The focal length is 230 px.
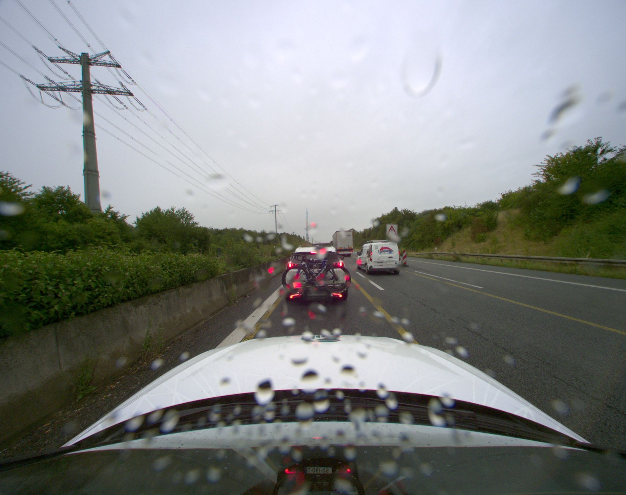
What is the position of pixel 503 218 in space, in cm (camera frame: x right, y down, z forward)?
(2306, -334, 2897)

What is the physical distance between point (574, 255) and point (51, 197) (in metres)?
51.6

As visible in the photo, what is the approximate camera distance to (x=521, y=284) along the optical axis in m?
8.82

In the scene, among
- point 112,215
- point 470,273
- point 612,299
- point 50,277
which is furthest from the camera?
point 112,215

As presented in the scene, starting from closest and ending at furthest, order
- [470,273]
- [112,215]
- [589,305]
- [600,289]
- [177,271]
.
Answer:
[177,271]
[589,305]
[600,289]
[470,273]
[112,215]

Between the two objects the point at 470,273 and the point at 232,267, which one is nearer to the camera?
the point at 232,267

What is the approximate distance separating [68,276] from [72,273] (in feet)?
0.40

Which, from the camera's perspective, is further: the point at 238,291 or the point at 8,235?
the point at 8,235

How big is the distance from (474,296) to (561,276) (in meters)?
7.37

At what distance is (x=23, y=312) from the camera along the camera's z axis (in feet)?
6.83

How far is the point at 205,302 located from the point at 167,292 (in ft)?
4.27

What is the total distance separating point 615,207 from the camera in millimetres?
14654

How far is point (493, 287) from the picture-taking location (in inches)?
320

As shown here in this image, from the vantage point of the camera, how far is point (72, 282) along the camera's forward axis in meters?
2.63

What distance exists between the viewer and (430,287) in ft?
27.3

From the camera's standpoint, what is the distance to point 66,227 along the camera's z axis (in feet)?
72.8

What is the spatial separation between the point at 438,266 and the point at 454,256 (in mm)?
6460

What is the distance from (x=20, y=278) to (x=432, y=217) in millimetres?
44844

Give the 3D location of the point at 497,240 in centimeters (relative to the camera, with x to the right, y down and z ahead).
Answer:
(1763, -59, 2293)

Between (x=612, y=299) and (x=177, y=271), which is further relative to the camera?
(x=612, y=299)

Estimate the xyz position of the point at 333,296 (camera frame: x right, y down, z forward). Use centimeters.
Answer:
(38, 118, 553)

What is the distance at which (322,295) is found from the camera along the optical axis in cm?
548

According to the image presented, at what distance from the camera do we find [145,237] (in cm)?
3488
